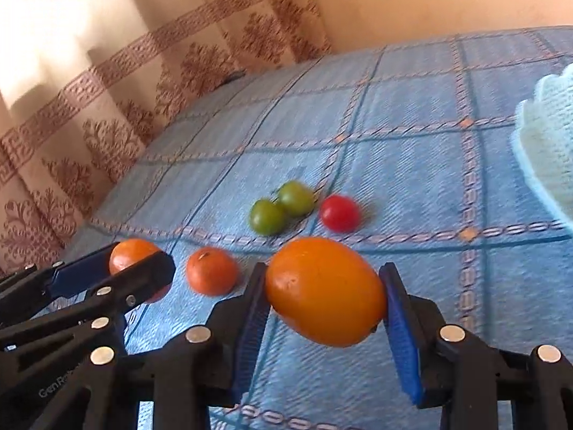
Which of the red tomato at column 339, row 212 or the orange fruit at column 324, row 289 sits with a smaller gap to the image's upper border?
The red tomato
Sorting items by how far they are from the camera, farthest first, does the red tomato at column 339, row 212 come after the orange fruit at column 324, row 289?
No
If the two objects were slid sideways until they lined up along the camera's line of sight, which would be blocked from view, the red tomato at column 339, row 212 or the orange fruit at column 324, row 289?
The red tomato
